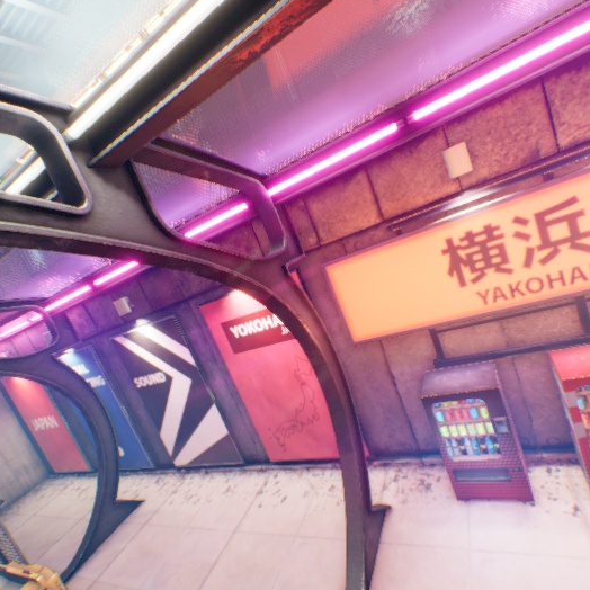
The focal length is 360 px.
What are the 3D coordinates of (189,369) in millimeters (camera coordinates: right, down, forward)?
(-2725, 1936, 8980)

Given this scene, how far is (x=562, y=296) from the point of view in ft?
17.9

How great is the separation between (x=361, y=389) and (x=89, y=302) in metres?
7.79

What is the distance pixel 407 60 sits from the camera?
5607 millimetres

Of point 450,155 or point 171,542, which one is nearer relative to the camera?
point 450,155

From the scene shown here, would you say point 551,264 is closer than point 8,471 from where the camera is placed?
Yes

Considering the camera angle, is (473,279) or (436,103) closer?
(436,103)

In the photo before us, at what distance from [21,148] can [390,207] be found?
18.5 meters

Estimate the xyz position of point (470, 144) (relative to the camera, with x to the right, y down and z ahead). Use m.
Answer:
(2.51, -2.16, 5.57)

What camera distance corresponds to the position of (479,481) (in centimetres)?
592

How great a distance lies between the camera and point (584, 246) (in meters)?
5.20

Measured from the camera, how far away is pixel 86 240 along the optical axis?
2.77 meters

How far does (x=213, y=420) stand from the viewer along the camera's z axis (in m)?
9.20

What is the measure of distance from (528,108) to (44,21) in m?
15.8

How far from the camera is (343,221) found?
656 centimetres

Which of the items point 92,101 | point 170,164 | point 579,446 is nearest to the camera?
point 92,101

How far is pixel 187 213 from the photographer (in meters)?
7.80

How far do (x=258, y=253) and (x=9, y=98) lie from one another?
16.3 ft

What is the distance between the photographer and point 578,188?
5064 mm

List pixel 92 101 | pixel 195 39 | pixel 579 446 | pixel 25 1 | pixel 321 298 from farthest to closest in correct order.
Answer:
pixel 25 1 → pixel 321 298 → pixel 579 446 → pixel 92 101 → pixel 195 39

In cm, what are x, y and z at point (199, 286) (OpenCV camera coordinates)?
(-222, -18, 820)

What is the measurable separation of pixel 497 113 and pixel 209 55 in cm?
445

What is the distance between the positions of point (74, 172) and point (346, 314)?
4.96m
